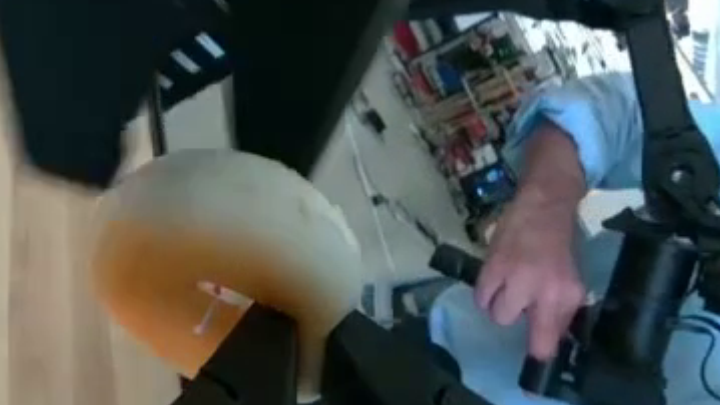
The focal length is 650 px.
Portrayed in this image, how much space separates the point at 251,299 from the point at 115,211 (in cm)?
2.6

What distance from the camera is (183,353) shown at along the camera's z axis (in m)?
0.107

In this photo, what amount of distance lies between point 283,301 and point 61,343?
0.982ft

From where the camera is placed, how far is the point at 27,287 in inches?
13.21

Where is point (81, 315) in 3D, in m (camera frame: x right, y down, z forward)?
(-0.166, 0.068, 0.366)

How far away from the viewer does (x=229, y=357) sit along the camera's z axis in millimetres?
78

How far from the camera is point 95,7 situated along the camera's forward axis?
61 mm

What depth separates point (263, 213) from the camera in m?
0.096

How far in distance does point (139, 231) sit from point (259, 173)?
21 millimetres

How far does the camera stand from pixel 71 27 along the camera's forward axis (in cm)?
6.2

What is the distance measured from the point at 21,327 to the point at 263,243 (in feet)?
0.939

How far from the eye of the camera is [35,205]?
1.197 ft

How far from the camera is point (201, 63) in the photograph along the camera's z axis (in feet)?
2.625

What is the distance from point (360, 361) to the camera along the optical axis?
0.081 metres

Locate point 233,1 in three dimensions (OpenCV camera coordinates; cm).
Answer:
(-2.3, -3.7, 11.6)

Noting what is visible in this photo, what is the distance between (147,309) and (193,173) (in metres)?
0.025

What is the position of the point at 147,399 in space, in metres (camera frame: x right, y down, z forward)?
(-0.135, 0.126, 0.395)

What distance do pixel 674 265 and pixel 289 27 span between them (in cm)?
35.8
